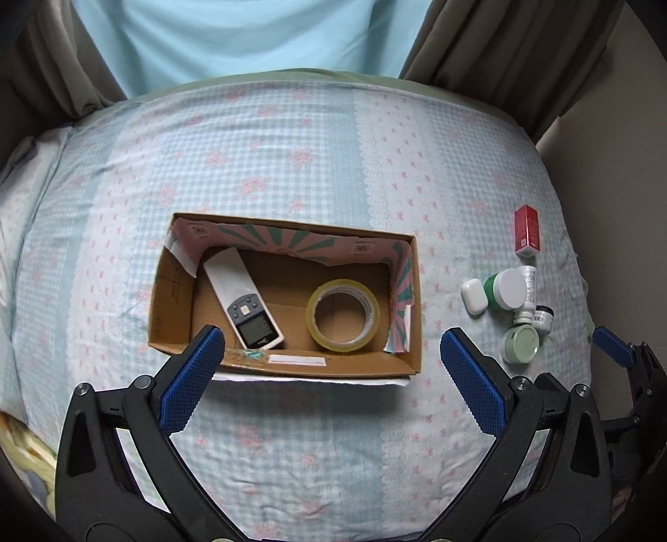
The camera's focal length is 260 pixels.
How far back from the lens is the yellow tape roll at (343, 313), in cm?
36.9

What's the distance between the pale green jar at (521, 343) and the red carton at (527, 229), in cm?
23.2

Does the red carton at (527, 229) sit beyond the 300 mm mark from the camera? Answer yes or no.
yes

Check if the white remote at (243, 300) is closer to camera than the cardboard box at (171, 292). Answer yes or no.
no

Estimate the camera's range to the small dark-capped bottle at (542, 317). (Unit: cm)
34.6

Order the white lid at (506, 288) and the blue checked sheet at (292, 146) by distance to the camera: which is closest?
white lid

